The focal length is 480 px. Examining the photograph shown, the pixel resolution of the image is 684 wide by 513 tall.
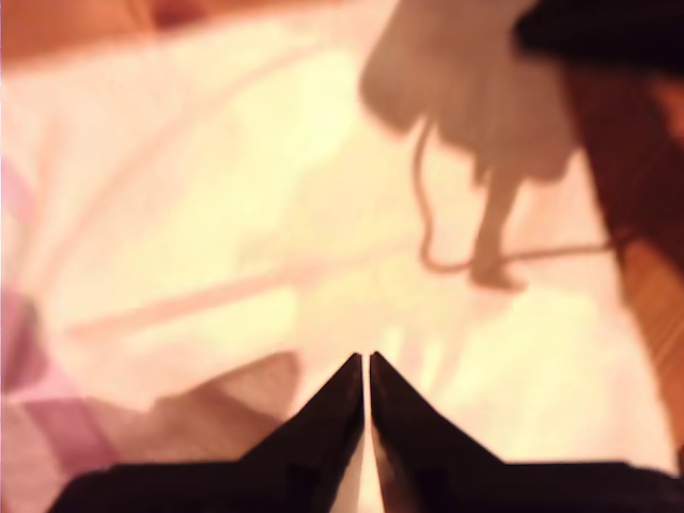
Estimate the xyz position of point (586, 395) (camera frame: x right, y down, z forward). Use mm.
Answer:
(113, 63, 237)

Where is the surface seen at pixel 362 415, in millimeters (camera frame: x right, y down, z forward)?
(2, 36, 116)

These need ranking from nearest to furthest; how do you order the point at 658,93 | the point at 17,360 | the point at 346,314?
the point at 17,360 < the point at 346,314 < the point at 658,93

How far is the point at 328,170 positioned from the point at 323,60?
0.042m

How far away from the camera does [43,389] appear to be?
0.480 ft

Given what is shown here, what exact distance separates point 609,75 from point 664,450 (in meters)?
0.200

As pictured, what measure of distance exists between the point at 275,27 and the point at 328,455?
15.7 centimetres

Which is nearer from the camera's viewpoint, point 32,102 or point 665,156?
point 32,102

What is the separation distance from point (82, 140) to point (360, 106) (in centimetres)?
9.9

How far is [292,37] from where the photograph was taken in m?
0.182

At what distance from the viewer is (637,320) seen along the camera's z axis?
0.253 meters

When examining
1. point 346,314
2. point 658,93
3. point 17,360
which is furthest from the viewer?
point 658,93

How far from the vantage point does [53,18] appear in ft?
0.493

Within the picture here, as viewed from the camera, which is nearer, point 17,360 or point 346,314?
point 17,360

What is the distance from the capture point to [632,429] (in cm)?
25.0

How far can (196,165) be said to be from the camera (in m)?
0.166

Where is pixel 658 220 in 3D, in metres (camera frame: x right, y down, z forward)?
(0.163, -0.025, 0.261)

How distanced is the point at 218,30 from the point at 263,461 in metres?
0.151

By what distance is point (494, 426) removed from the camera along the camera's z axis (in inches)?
8.42

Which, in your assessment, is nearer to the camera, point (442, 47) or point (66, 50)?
point (66, 50)

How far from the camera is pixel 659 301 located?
26.1 cm

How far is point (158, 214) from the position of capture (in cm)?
16.1

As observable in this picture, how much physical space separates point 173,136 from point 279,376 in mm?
92
